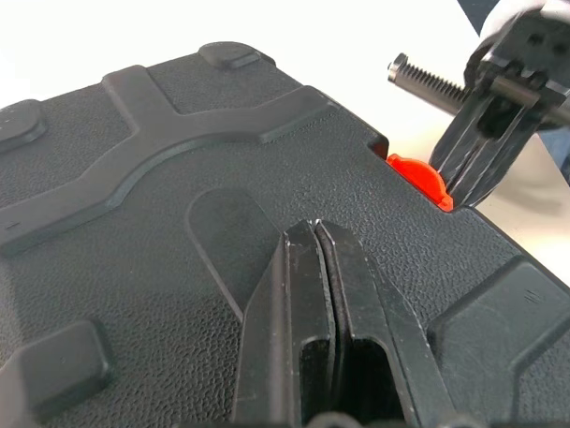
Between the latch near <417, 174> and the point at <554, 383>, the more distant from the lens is the latch near <417, 174>.
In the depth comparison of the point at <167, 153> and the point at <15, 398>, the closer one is the point at <15, 398>.
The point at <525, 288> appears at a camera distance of 101 mm.
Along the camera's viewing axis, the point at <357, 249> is 77 mm out.
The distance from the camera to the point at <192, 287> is 100 mm.
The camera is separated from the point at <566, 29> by 133 mm.
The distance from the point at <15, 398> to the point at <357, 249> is 86 mm.
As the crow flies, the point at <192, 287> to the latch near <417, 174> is 84 mm.
